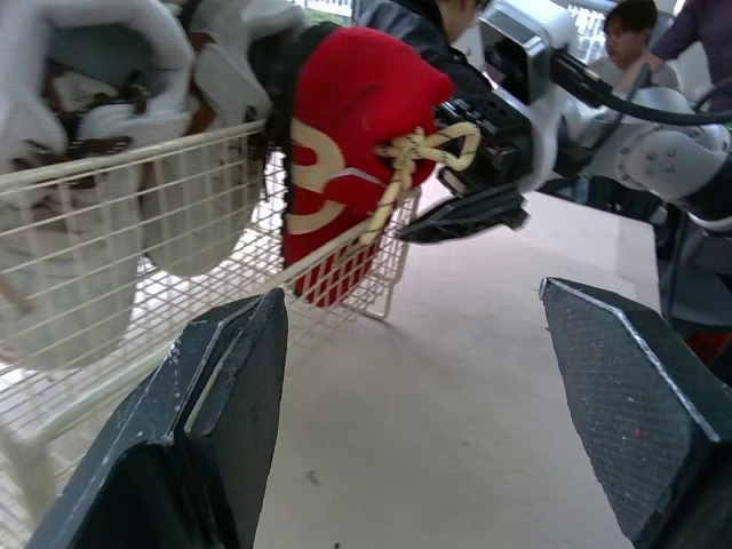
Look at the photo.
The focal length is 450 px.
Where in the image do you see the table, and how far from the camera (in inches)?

column 492, row 343, 13.6 inches

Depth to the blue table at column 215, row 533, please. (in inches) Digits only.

Not found

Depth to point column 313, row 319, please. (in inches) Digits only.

13.2

